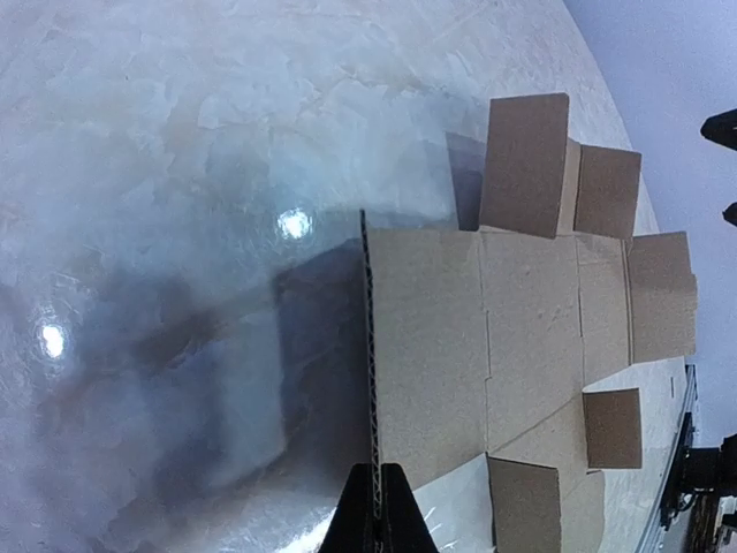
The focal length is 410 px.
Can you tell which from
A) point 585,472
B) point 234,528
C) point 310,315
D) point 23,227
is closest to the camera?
point 23,227

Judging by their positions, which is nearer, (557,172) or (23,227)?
(23,227)

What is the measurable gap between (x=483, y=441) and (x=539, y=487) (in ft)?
0.113

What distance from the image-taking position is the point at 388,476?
84mm

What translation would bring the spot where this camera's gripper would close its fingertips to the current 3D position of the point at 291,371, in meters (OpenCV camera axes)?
(-0.025, -0.021, 0.029)

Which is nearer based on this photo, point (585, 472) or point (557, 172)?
point (557, 172)

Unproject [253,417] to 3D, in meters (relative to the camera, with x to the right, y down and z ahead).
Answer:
(-0.034, 0.042, 0.113)

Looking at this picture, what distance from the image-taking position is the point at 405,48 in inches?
7.32

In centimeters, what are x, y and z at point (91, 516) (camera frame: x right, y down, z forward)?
(-7.4, 6.4, 7.7)

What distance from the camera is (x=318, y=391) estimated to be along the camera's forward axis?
5.02 inches

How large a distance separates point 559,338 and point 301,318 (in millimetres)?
157

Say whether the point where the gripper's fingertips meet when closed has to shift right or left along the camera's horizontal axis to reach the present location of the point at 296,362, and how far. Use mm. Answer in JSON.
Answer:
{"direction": "left", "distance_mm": 24}

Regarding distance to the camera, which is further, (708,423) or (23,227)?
(708,423)

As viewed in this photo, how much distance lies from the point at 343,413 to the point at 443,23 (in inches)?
8.87

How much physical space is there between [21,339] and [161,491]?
0.056 m

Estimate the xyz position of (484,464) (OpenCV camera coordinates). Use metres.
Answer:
(0.053, 0.087, 0.171)

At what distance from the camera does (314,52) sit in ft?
0.490

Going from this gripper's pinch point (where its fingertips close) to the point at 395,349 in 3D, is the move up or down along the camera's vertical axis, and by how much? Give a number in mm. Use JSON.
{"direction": "up", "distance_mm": 25}

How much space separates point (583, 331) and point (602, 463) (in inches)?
3.62

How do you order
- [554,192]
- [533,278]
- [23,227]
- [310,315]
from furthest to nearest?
[533,278] > [554,192] > [310,315] > [23,227]

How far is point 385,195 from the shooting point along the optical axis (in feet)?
0.523

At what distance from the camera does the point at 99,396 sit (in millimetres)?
87

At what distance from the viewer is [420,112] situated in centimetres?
18.3

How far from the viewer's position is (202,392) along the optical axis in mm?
105

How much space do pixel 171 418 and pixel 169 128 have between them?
86 millimetres

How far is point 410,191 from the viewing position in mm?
168

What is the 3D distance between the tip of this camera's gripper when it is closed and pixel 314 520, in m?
0.042
